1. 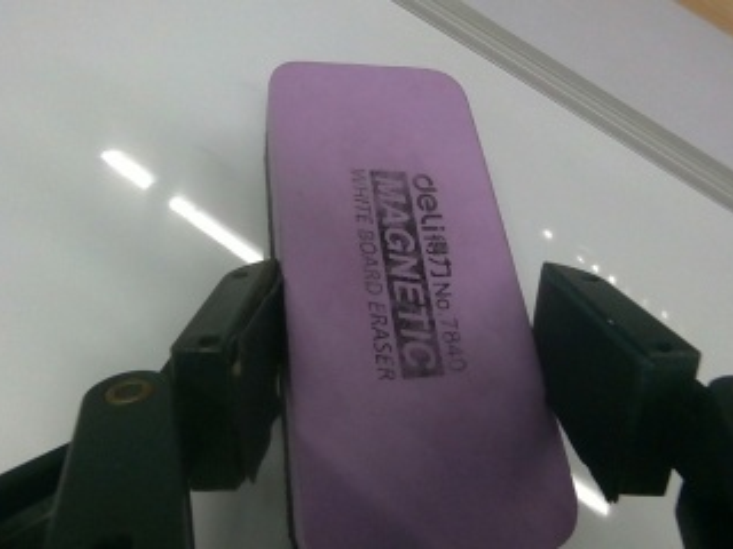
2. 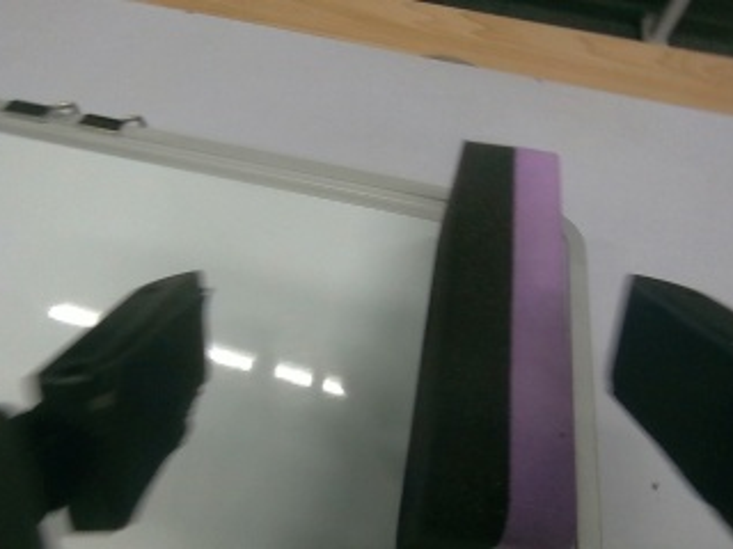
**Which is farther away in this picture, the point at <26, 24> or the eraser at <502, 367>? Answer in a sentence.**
The point at <26, 24> is further away.

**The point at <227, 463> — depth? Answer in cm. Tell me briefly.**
Estimated at 13.8 cm.

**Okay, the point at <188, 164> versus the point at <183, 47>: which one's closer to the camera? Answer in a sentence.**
That would be the point at <188, 164>.

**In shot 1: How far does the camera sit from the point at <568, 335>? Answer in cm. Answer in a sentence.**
It's about 8.2 cm away.

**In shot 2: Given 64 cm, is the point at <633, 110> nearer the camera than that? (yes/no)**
yes

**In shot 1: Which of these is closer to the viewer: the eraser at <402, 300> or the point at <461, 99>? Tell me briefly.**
Closer: the eraser at <402, 300>

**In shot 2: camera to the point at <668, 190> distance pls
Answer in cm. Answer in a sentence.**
I'd say 22.7 cm.

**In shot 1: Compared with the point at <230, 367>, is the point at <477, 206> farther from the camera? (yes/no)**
yes

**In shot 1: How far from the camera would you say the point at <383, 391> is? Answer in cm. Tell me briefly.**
Around 8.3 cm.

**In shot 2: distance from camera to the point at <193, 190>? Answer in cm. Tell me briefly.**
19.2 cm from the camera.

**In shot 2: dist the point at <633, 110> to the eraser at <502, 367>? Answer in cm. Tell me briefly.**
Around 21.4 cm.

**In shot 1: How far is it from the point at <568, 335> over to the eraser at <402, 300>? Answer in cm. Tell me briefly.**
Looks like 2.8 cm.

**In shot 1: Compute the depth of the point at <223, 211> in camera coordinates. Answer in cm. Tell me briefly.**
About 12.8 cm.

